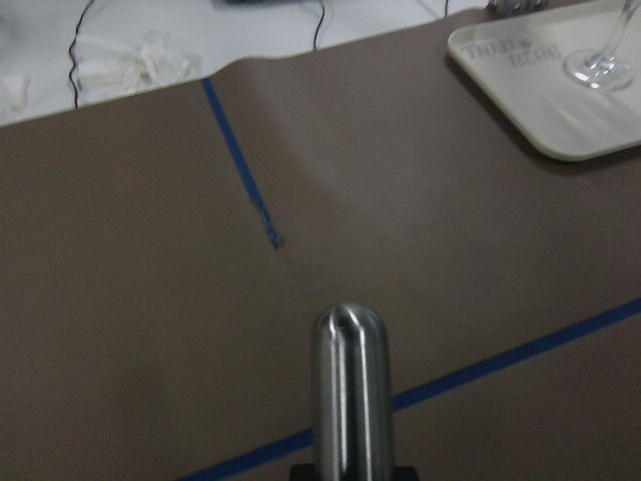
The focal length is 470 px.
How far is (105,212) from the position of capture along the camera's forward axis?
0.38m

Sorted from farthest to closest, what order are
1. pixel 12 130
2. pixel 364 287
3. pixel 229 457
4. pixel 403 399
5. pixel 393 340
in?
pixel 12 130 > pixel 364 287 > pixel 393 340 > pixel 403 399 > pixel 229 457

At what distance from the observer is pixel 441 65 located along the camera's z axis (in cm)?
48.4

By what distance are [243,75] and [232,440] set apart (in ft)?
1.18

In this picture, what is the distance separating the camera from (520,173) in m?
0.40

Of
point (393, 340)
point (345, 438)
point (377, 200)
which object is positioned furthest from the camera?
point (377, 200)

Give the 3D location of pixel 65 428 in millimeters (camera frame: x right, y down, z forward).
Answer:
(-159, 116, 290)

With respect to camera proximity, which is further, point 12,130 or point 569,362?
point 12,130

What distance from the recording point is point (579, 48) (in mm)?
494

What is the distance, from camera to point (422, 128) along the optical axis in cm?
43.2

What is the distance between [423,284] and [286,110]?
0.730 ft

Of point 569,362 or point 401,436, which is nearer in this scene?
point 401,436

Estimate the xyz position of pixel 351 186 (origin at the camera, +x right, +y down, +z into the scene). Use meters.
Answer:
(0.025, -0.048, 0.395)

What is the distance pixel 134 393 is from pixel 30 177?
23.3 centimetres

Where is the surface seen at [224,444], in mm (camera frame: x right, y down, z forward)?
(-58, 122, 283)

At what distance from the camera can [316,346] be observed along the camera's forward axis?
13.8cm

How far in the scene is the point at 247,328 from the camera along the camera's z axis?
1.063 feet

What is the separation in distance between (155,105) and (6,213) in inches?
6.68

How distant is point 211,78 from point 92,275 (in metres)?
0.25

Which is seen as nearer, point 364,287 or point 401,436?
point 401,436

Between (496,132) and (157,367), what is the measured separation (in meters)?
0.34

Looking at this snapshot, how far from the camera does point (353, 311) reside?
5.45 inches

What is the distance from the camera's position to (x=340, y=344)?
0.13 metres
